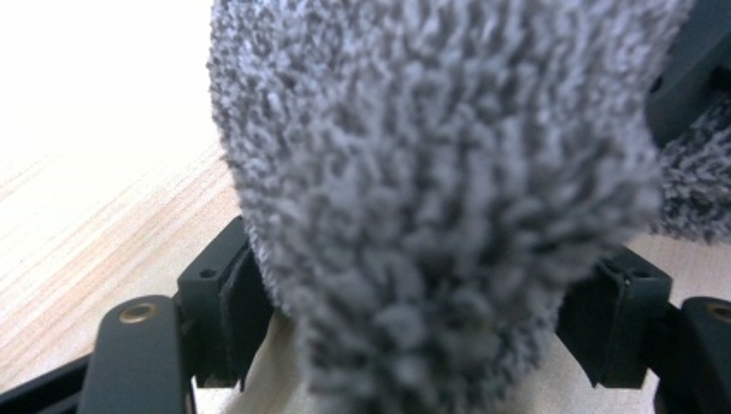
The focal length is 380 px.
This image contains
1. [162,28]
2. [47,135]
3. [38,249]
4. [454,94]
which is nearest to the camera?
[454,94]

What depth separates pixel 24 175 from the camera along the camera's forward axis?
12.4 centimetres

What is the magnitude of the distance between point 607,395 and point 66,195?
164 mm

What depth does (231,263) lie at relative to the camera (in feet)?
0.227

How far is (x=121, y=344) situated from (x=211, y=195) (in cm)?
7.4

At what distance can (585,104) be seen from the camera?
4.4 centimetres

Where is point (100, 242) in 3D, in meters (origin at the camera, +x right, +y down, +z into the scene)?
(-0.080, 0.011, 0.113)

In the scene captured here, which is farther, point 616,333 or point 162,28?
point 162,28

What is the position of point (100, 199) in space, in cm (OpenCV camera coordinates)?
(-8.6, -0.3, 12.0)

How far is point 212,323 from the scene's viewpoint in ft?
0.211

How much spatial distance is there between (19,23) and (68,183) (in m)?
0.099

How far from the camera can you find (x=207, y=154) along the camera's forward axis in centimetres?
13.0

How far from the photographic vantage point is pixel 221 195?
12.2 centimetres

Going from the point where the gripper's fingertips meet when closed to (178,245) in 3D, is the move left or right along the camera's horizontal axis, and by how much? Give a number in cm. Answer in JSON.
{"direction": "left", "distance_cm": 6.6}

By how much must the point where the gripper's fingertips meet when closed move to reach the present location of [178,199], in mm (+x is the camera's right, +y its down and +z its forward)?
(-70, -10, 7)

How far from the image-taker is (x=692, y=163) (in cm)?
6.6

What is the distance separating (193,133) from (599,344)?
13.5 centimetres

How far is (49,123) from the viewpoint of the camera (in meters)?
0.136

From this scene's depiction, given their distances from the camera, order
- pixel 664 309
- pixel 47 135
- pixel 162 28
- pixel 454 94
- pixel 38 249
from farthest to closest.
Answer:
pixel 162 28, pixel 47 135, pixel 38 249, pixel 664 309, pixel 454 94

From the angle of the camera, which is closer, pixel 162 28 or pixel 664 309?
pixel 664 309

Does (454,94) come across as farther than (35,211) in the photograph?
No

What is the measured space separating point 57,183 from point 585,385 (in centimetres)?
16.9

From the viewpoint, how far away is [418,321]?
0.148 feet

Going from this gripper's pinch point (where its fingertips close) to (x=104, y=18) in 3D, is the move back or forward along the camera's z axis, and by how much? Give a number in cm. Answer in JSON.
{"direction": "forward", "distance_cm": 5.4}

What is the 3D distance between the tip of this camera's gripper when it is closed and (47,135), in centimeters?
13.0

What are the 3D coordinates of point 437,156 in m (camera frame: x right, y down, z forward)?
(0.008, -0.005, 0.040)
